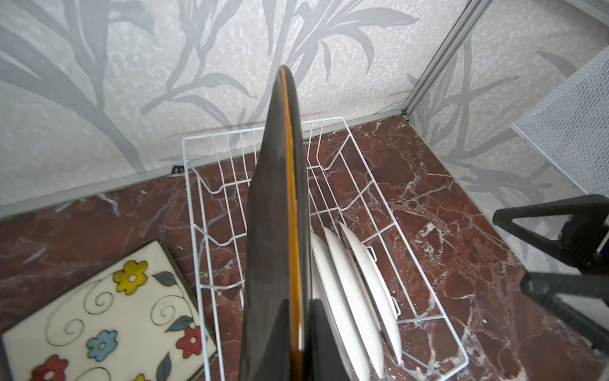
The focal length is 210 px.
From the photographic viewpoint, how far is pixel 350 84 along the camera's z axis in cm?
57.0

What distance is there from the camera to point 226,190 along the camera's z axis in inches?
18.74

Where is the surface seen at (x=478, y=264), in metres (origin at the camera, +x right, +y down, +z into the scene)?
(0.411, 0.164, 0.500)

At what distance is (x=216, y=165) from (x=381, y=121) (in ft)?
1.672

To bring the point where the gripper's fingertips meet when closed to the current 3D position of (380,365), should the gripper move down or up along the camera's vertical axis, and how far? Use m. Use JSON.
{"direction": "down", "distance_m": 0.138}

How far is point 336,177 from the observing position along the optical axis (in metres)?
0.547

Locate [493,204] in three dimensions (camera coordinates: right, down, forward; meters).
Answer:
(0.548, 0.041, 0.615)

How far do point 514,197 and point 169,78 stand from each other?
2.743 feet

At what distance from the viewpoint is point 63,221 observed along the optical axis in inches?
15.46

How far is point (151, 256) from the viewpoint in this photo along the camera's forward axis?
14.52 inches

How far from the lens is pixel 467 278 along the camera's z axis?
47.9cm

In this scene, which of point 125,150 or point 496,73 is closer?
point 125,150

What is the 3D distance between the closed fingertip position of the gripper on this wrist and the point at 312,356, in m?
0.025

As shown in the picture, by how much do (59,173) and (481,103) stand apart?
97.6 cm

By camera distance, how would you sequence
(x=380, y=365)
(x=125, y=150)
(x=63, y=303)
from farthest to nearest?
1. (x=125, y=150)
2. (x=63, y=303)
3. (x=380, y=365)

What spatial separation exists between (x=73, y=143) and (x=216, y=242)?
0.959ft

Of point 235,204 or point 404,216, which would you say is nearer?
point 235,204

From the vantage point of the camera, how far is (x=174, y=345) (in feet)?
1.065

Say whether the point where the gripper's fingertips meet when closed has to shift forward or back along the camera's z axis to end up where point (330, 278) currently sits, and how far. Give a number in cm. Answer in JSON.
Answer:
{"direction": "forward", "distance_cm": 15.4}

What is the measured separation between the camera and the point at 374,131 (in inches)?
25.68

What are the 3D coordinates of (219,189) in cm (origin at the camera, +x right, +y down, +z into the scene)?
(-18.5, -0.1, 47.2)

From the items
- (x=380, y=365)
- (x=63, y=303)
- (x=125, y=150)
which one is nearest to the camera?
(x=380, y=365)

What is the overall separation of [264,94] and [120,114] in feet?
0.861

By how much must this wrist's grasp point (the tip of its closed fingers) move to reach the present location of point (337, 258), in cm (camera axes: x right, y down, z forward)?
(4.3, 2.9, 17.2)

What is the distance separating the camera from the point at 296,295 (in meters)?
0.072

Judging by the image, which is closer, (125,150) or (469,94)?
(125,150)

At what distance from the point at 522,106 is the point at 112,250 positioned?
3.021 ft
